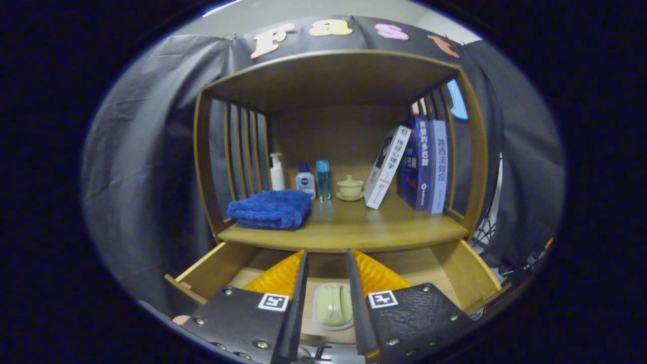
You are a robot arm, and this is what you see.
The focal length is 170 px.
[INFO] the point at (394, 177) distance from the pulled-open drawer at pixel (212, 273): 63.3 centimetres
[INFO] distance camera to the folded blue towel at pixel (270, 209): 32.8 centimetres
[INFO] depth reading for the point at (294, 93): 38.4 centimetres
